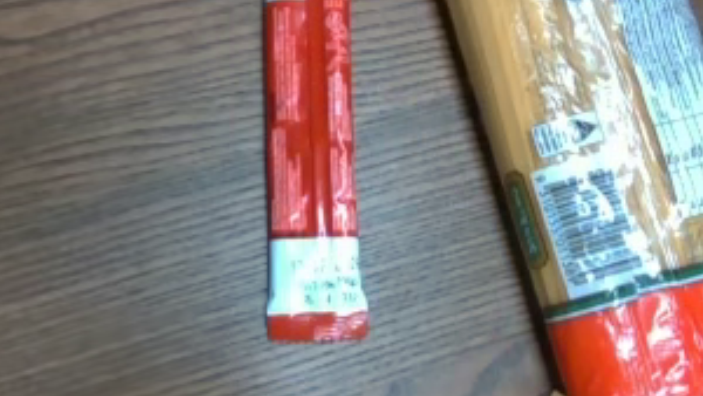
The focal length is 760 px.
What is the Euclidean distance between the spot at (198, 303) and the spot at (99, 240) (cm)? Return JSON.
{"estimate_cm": 3.8}
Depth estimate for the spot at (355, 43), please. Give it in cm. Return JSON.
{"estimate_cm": 27.7}
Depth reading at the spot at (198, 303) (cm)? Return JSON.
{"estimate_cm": 24.8}
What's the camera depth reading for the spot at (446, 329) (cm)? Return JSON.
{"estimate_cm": 26.0}
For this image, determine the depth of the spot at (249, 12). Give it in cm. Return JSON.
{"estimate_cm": 27.3}
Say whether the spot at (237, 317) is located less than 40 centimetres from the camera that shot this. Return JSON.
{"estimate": true}
